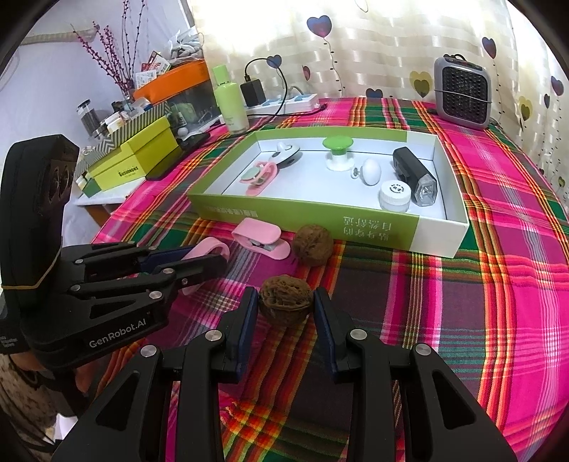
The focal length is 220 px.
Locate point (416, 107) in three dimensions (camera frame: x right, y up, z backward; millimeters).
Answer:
(289, 284, -344)

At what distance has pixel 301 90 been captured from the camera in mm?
507

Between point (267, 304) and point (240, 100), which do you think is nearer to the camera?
point (267, 304)

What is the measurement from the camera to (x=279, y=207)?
161mm

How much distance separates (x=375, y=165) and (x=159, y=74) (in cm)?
63.4

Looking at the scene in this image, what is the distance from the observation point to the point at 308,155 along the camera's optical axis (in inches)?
10.28

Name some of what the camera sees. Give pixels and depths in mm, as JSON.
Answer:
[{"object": "brown walnut", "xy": [285, 305], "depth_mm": 108}]

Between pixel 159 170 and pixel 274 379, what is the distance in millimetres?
415

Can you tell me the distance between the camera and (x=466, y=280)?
110mm

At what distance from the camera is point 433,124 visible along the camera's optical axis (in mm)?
274

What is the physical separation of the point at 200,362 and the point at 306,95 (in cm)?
53.5

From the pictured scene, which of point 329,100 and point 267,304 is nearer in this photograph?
point 267,304

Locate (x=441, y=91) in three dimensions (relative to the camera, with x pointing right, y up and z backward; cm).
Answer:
(28.2, 26.1, -24.3)

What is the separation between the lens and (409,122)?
0.955 feet

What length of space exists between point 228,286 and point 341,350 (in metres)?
0.110

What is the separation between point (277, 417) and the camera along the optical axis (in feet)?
0.297

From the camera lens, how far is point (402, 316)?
0.113m

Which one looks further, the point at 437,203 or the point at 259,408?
the point at 437,203
